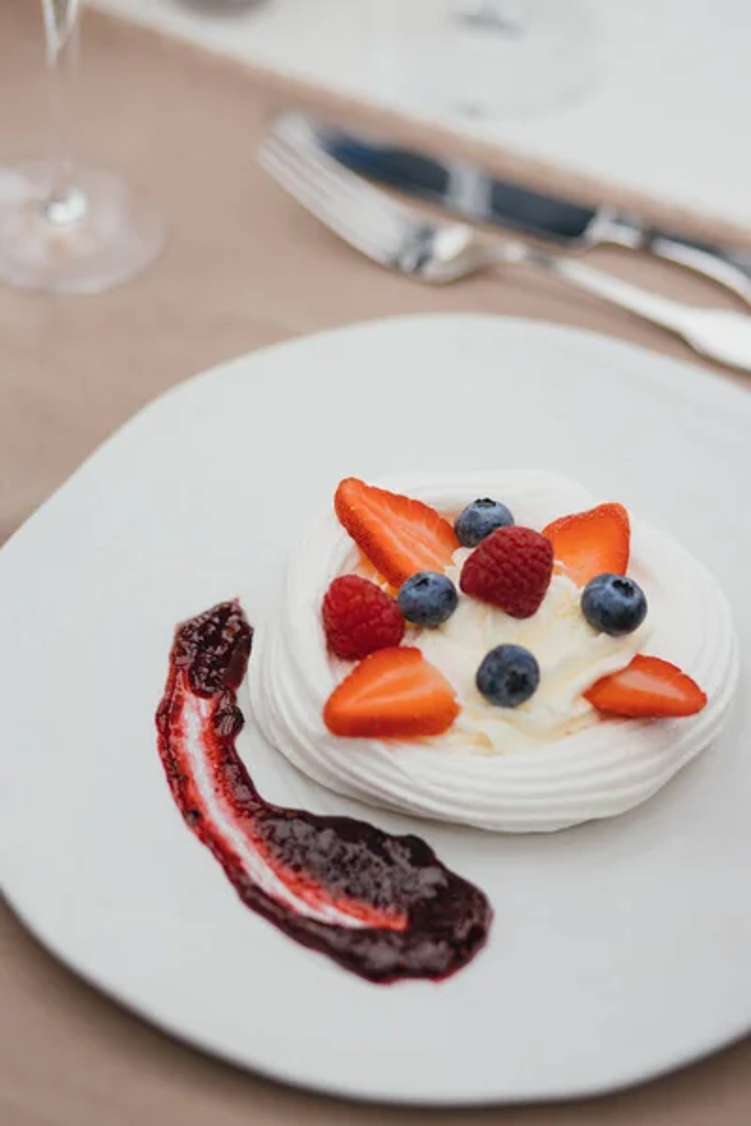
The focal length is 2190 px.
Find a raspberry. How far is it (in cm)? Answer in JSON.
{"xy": [509, 571], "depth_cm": 47.3}
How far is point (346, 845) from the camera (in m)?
0.453
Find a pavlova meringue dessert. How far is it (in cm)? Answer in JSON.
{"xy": [490, 652], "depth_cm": 46.6}
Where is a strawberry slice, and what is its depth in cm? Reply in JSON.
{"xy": [391, 699], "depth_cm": 46.0}
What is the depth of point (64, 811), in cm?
45.5
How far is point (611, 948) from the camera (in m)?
0.437
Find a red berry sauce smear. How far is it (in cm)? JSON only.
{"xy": [299, 847], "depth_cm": 45.3}
